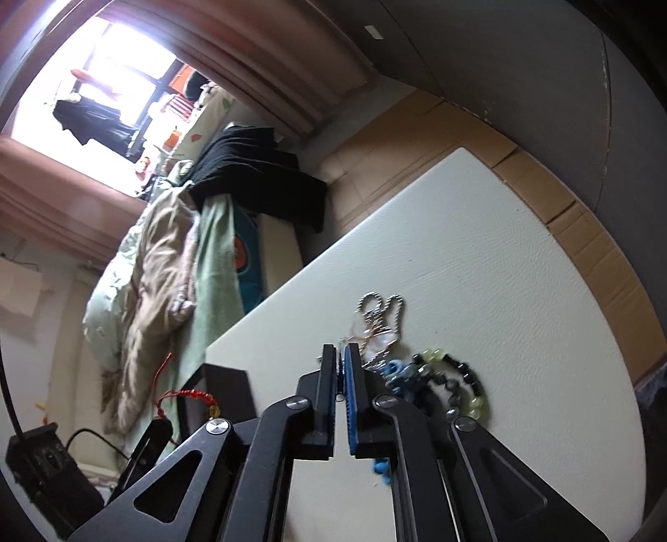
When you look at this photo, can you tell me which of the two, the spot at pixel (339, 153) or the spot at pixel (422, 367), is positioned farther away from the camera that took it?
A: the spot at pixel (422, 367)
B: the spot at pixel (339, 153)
B

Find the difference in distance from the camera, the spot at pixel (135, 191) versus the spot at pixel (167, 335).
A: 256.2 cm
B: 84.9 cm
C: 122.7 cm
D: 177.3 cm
C

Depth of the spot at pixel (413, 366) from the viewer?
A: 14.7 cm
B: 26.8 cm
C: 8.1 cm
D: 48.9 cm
A

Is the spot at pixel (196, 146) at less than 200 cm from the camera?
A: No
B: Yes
B

